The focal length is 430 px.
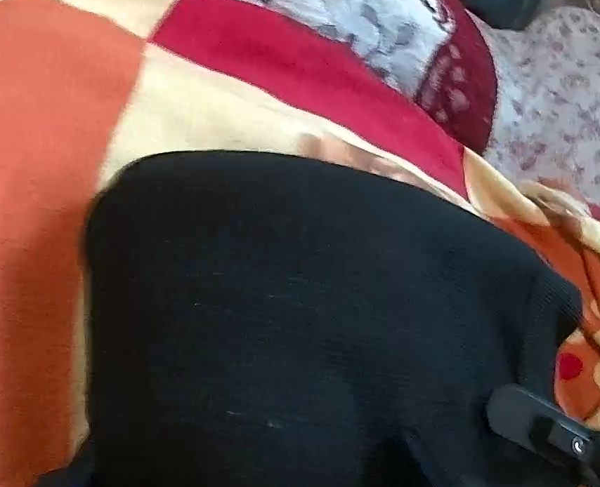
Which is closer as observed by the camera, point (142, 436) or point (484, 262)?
point (142, 436)

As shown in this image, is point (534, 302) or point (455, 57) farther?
point (455, 57)

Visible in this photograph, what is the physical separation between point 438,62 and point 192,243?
461mm

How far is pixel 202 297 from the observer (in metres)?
0.094

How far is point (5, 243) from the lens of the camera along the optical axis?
0.110 m

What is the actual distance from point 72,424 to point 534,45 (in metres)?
0.926

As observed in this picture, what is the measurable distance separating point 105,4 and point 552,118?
0.620 meters

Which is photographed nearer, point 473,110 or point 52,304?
point 52,304

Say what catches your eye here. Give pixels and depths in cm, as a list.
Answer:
- black knitted pants [298, 358]: 9.5 cm

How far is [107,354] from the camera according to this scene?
0.091 metres

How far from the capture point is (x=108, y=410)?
85 mm

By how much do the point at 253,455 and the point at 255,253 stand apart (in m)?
0.046

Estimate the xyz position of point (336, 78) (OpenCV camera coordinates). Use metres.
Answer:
(0.030, -0.129, 0.318)

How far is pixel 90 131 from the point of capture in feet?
0.495

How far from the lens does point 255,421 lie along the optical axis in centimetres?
8.2

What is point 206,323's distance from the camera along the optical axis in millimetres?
92

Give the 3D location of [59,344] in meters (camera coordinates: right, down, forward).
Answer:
(-0.068, 0.026, 0.105)

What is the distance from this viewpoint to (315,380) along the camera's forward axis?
3.73 inches
